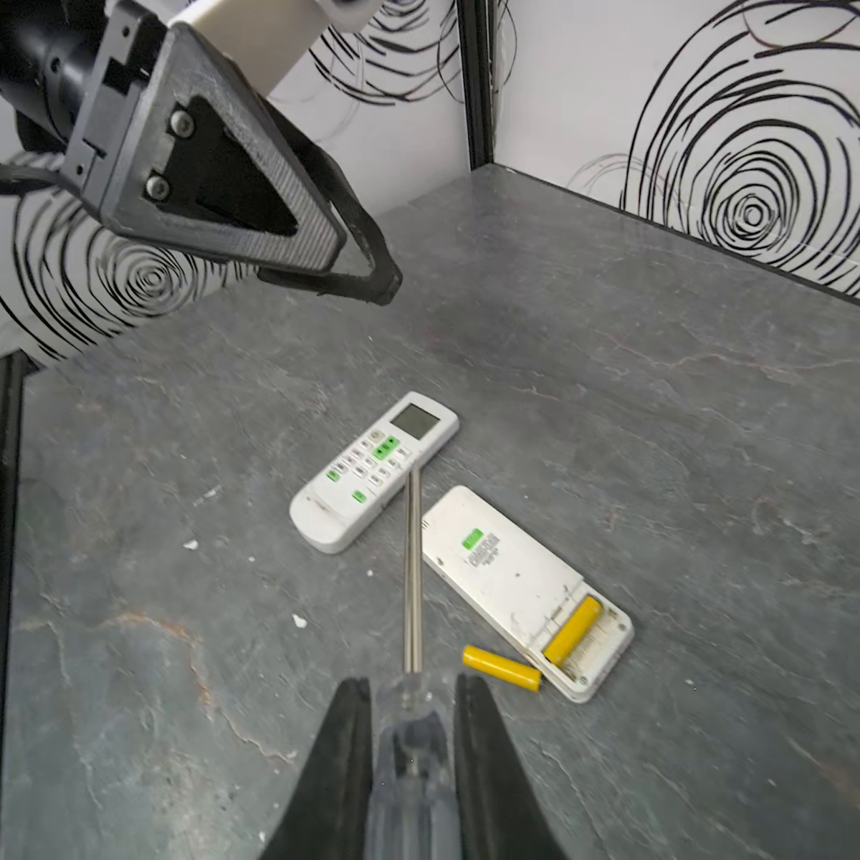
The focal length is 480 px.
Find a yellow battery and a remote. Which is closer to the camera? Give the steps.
Yellow battery: pixel (484, 661), depth ≈ 27.1 cm
Remote: pixel (355, 485), depth ≈ 36.0 cm
Comparison: 27.1 < 36.0
Closer: yellow battery
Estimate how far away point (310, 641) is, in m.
0.31
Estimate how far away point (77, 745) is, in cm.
29.1
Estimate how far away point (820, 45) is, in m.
0.40
